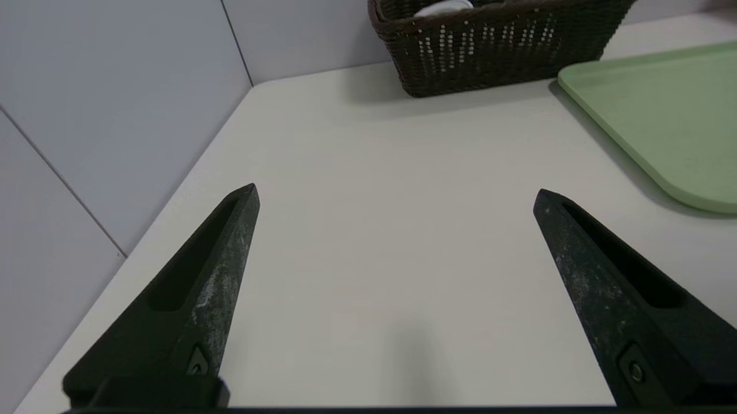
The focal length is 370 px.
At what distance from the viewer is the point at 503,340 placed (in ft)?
0.660

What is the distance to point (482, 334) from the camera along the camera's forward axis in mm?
206

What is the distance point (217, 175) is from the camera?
40.3 cm

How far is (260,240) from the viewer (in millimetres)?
305

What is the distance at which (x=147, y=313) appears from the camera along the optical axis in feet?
0.239

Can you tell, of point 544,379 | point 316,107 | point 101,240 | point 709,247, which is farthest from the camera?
point 316,107

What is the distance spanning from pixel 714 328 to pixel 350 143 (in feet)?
1.184

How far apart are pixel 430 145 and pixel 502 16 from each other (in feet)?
0.491

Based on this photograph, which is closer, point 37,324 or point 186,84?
point 37,324

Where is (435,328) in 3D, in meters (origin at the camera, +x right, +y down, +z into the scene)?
(0.039, 0.069, 0.215)

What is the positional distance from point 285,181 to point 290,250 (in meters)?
0.103

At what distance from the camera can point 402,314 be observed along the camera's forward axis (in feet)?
0.740

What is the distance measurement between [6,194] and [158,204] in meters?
0.142

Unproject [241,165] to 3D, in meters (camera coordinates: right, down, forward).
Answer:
(-0.141, -0.049, 0.413)

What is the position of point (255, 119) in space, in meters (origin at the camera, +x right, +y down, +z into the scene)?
(-0.154, -0.122, 0.507)

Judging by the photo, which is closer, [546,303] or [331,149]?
[546,303]

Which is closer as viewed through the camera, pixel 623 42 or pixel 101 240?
pixel 101 240

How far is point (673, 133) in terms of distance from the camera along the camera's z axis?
0.316 metres

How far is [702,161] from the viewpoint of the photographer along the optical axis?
0.282 metres

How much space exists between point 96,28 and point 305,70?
336mm

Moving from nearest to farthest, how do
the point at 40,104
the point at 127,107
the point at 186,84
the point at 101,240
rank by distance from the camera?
the point at 40,104 → the point at 101,240 → the point at 127,107 → the point at 186,84

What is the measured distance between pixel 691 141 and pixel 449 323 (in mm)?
267

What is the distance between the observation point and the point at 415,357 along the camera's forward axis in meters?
0.203
